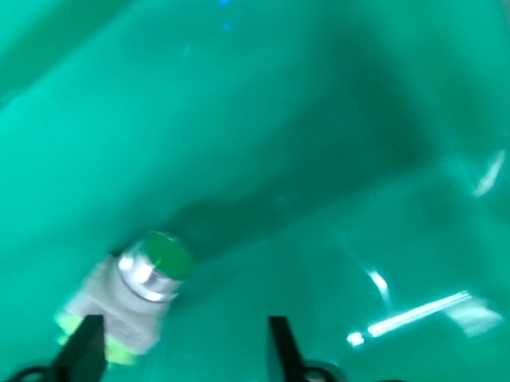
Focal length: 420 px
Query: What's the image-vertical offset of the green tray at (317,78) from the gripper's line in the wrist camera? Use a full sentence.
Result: In the wrist view, the vertical jog that puts the tool tip in line with the green tray at (317,78) is 0.100 m up.
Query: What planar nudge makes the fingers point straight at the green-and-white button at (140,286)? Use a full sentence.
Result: For the TCP to aim directly at the green-and-white button at (140,286), the required in-plane correction is 0.021 m to the left and 0.013 m up.
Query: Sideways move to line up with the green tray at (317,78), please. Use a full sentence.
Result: I need to move sideways to line up with the green tray at (317,78), and the move is 0.050 m to the right.
